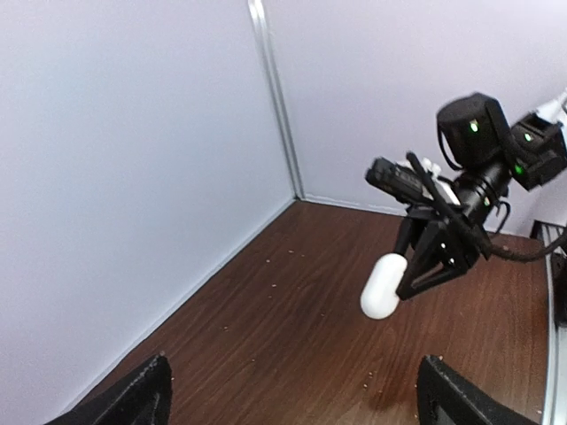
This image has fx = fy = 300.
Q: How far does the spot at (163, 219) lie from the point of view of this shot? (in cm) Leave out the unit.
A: 59.2
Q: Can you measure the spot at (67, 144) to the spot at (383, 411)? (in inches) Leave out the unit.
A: 25.7
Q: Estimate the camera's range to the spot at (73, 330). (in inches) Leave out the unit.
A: 17.3
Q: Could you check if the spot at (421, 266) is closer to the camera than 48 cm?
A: Yes.
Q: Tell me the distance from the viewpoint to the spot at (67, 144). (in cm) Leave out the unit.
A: 40.6
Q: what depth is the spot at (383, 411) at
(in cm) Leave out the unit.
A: 34.6
